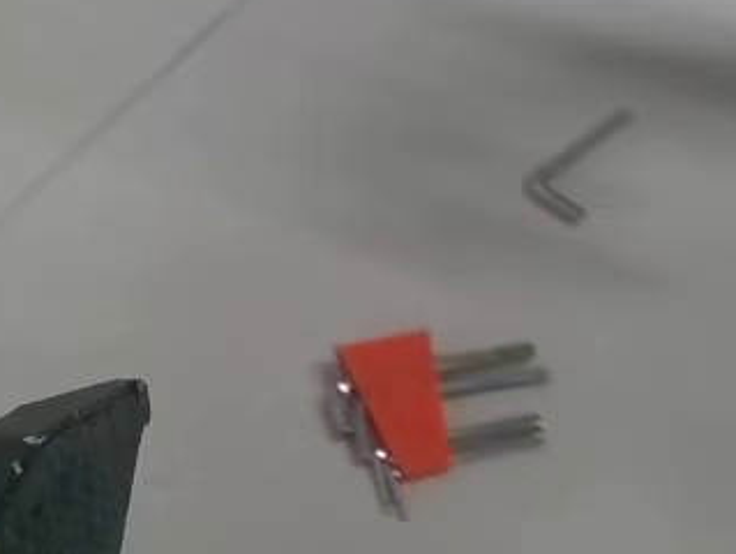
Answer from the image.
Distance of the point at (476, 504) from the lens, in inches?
9.3 in
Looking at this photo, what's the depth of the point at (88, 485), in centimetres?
8.2 cm
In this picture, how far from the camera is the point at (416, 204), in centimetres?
32.0 cm
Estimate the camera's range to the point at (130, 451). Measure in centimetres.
9.8 cm
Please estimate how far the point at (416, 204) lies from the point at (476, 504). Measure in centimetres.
12.0 cm
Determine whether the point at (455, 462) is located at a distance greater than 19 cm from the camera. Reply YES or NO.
YES
